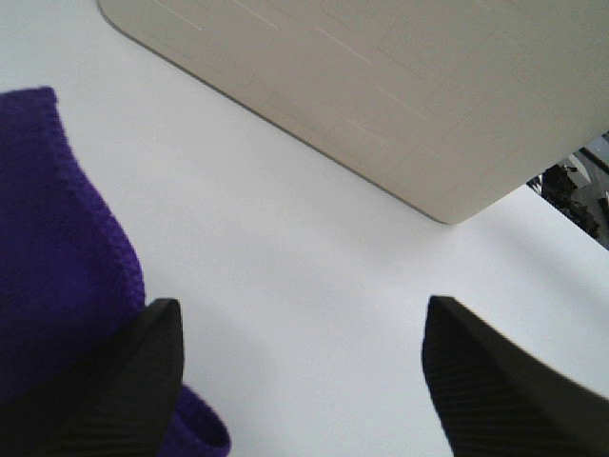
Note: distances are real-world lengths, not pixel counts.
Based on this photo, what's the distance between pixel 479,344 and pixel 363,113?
approx. 230mm
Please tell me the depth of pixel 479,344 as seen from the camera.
approx. 92mm
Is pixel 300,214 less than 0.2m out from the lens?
no
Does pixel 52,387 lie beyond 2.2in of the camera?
yes
